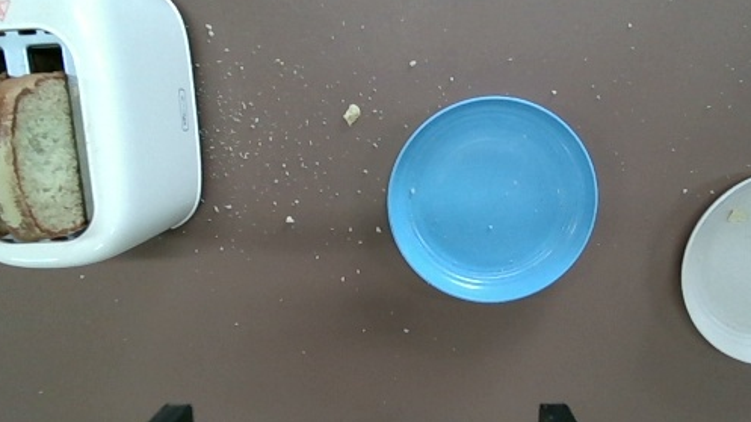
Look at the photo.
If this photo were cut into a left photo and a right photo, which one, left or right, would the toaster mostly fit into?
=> left
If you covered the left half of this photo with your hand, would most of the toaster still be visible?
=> no
